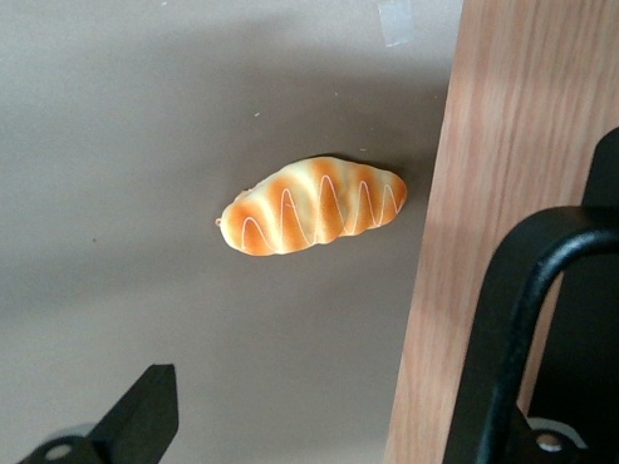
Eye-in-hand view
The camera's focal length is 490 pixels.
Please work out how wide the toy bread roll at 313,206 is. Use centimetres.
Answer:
6.0 cm
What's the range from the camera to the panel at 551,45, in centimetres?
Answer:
13.6 cm
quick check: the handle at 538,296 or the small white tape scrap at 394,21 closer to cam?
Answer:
the handle
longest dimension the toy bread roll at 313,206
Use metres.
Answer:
0.133 m
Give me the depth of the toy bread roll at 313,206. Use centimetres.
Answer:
32.5 cm
